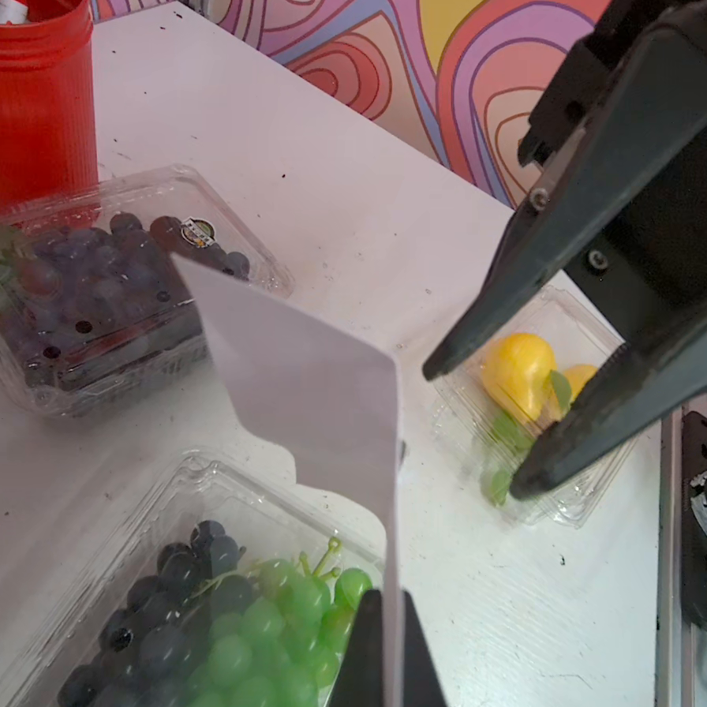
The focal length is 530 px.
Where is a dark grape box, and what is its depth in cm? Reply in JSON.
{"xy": [60, 283], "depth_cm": 29.6}
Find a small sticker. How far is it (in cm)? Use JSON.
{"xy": [197, 230], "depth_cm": 35.0}
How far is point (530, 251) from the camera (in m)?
0.11
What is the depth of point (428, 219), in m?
0.57
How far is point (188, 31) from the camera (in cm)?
63.9
